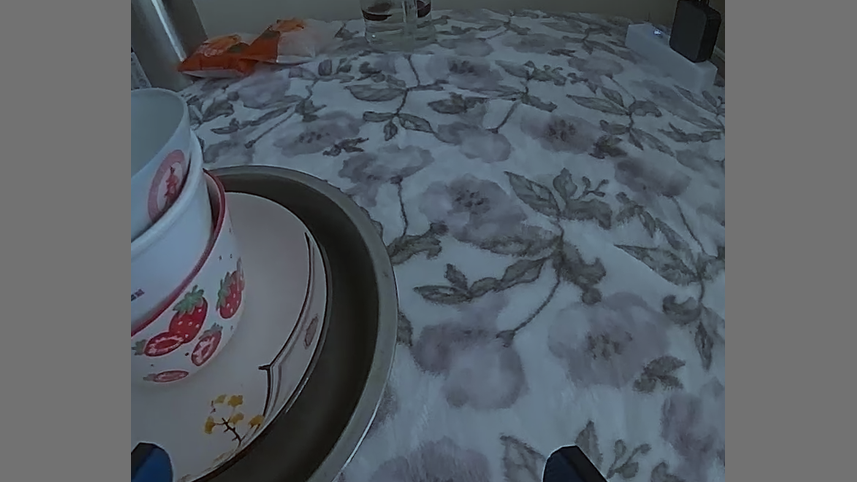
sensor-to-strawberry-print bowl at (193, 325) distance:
6.4 in.
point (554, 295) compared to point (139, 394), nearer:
Point (139, 394).
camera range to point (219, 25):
22.5 in.
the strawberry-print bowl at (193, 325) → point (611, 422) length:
8.1 in.
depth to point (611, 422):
8.1 in.
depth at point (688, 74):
16.8 in.
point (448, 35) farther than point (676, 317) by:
10.2 in.
